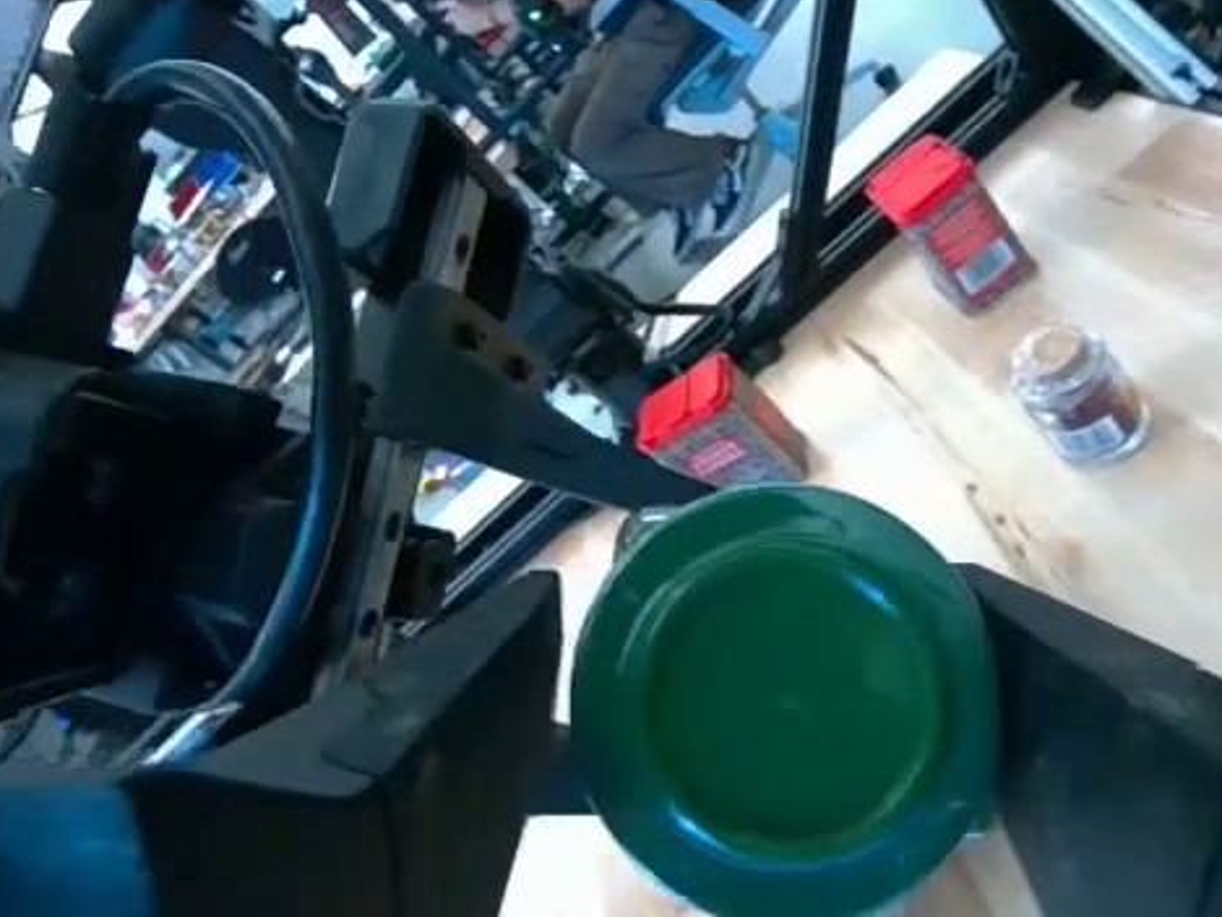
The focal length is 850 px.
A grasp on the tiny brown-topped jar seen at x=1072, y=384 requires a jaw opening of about 40 mm.
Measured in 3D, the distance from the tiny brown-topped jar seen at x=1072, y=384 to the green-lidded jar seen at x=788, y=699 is 307 mm.
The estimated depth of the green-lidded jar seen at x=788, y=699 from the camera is 84 mm.
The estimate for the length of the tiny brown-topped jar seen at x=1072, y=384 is 69 mm.
